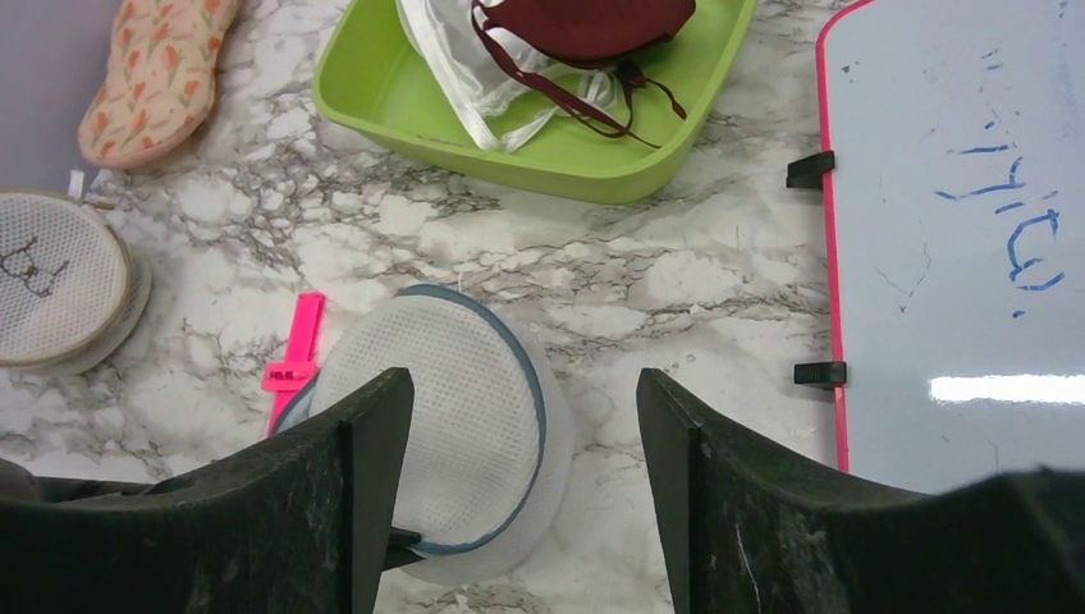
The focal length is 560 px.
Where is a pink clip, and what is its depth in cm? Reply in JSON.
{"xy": [288, 374], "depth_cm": 47.8}
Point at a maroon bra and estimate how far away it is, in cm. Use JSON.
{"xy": [589, 32], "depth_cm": 44.8}
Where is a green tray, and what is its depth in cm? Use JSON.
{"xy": [378, 95], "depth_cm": 54.1}
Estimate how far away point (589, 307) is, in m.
0.429
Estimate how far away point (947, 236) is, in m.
0.313
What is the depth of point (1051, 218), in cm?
28.2
